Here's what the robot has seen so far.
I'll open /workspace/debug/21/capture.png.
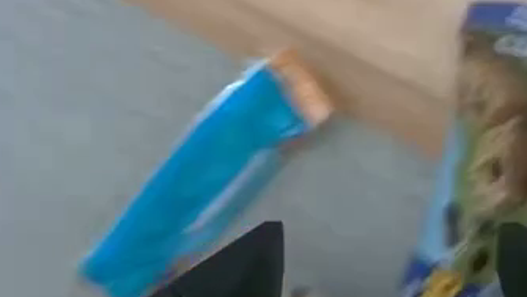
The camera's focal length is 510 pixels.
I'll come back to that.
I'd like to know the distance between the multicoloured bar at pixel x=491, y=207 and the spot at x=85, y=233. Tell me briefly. Best guess: 7.1 inches.
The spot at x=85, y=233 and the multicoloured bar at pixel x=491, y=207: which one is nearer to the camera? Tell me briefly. The multicoloured bar at pixel x=491, y=207, I think.
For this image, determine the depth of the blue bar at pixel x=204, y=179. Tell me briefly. Close to 7.8 inches.
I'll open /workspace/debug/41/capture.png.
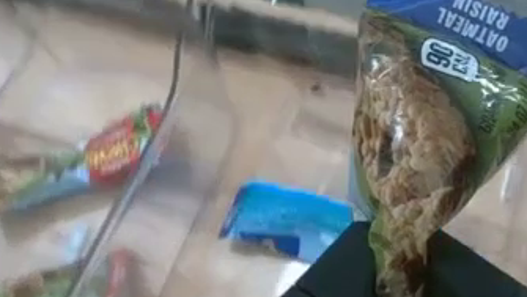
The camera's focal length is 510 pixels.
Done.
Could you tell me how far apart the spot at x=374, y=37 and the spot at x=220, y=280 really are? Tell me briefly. Roughly 8.3 inches.
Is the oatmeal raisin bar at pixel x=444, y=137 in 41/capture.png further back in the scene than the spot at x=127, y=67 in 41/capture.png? no
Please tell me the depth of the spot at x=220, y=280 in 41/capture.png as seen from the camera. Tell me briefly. 11.3 inches or so.
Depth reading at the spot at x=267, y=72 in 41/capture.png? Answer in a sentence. That's 13.4 inches.
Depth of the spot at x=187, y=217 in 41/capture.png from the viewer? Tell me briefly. About 12.1 inches from the camera.
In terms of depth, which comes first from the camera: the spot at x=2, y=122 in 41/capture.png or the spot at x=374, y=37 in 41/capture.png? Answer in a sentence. Pretty sure it's the spot at x=374, y=37 in 41/capture.png.
